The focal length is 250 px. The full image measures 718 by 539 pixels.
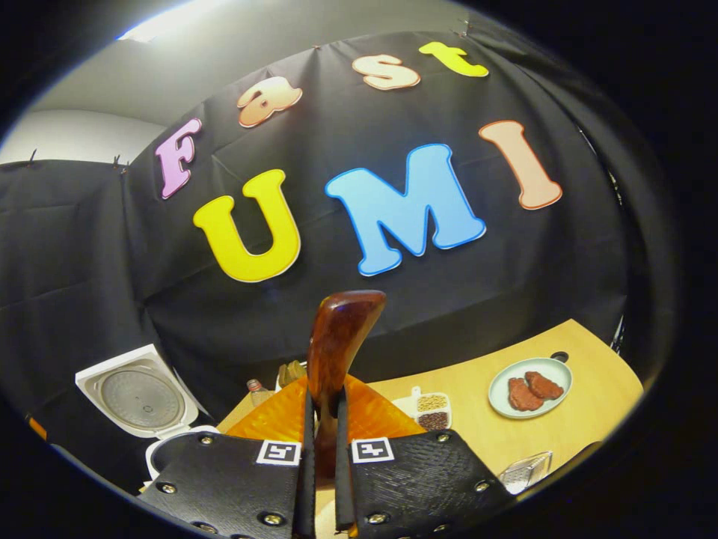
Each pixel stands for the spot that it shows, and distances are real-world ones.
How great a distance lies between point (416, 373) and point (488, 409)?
0.271 meters

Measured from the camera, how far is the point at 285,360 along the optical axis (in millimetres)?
674

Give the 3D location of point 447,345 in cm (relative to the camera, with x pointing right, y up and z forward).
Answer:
(24.8, -22.9, 59.7)

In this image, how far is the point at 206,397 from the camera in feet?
2.440

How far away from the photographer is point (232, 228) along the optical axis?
0.625m

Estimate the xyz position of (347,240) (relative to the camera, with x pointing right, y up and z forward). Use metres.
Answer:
(-0.028, 0.082, 0.605)

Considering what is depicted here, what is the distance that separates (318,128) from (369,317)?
678 mm

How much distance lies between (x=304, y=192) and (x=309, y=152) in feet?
0.447

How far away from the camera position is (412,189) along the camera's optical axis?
56.2cm

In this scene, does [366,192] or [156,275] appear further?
[156,275]

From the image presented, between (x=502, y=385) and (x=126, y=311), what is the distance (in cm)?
146.8

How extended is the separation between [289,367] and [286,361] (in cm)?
19.9

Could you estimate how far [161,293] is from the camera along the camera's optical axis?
27.22 inches

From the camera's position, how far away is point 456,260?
56.8cm

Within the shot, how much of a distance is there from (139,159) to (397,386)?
1.466 meters

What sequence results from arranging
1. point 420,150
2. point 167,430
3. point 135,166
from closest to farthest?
point 167,430
point 420,150
point 135,166

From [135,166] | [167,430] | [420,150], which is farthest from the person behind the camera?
[135,166]

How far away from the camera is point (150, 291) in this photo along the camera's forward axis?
2.296 feet

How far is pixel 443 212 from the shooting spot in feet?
1.832

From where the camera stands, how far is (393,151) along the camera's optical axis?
0.553 meters

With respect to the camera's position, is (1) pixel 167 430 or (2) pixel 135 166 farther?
(2) pixel 135 166

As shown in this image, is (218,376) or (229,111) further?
(218,376)

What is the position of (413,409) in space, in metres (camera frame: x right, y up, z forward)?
(0.141, -0.366, 0.465)
